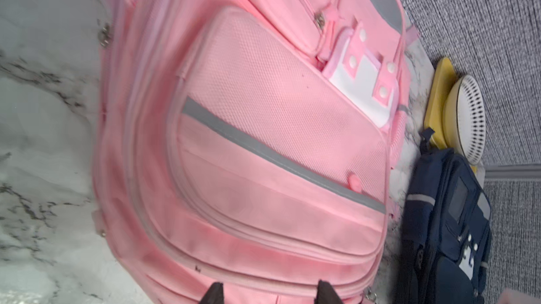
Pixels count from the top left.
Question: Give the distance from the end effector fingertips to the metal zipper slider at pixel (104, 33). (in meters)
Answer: About 0.204 meters.

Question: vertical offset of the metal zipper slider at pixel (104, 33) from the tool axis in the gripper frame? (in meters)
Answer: 0.096 meters up.

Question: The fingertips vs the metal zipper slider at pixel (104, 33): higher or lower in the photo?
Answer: Lower.

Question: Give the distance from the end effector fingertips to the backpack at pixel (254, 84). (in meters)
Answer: About 0.113 meters.

